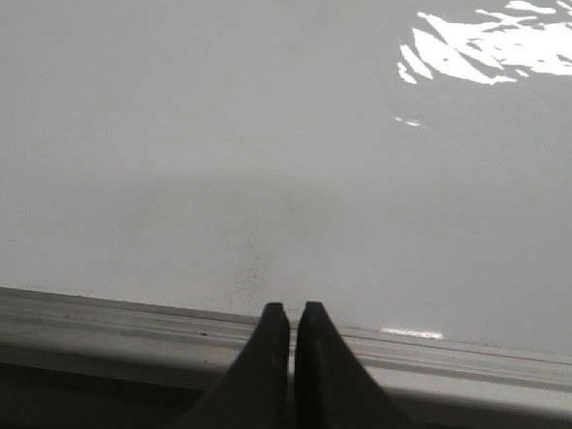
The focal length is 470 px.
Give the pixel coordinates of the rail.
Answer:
(131, 323)

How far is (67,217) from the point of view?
18.6 cm

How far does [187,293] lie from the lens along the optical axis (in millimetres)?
174

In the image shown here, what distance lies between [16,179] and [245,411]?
0.528 ft

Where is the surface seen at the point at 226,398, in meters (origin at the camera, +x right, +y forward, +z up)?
(-0.009, 0.074, -0.028)

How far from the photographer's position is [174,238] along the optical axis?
182mm

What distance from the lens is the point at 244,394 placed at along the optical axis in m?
0.07

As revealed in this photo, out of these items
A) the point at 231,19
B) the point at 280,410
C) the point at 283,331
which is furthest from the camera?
the point at 231,19

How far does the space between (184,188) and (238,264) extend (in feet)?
0.12

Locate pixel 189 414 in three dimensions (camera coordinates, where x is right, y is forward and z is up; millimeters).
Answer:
(-14, 70, -29)

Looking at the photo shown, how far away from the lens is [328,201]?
0.18 m

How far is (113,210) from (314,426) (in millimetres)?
135

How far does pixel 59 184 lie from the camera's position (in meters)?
0.19

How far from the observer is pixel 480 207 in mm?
182

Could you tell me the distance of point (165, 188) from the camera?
0.19 metres

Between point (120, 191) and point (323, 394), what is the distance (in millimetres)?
137

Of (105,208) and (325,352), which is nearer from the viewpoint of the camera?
(325,352)

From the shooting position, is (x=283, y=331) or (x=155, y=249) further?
(x=155, y=249)
